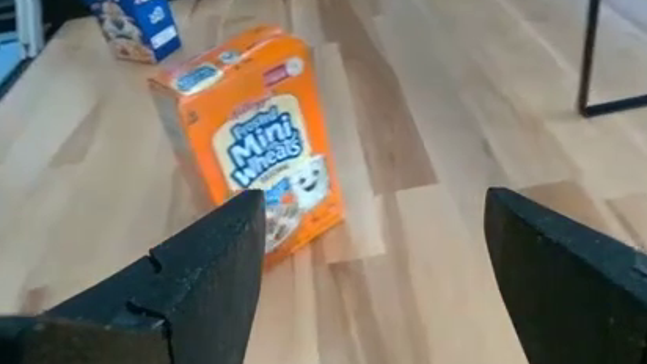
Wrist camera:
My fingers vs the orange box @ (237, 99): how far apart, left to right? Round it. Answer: left 2 in
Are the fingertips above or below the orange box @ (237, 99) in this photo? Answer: below
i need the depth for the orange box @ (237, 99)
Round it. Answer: approximately 10 in
